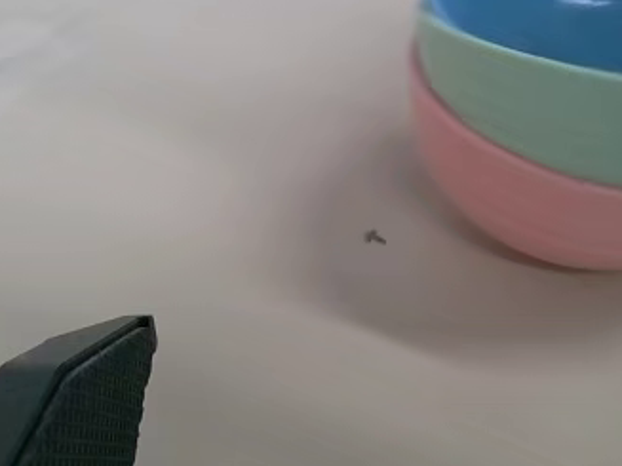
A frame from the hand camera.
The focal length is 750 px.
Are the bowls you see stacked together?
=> Yes, the bowls are stacked together.
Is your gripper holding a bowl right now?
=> No, it isn't.
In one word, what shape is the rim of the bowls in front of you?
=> Round
Does the spot at pixel (x=487, y=269) or the green bowl at (x=590, y=113) sit farther from the camera?
=> The spot at pixel (x=487, y=269) is the farther one.
What's the z-distance of the spot at pixel (x=299, y=250) from the camera? Round it.
=> Maybe 28 centimeters.
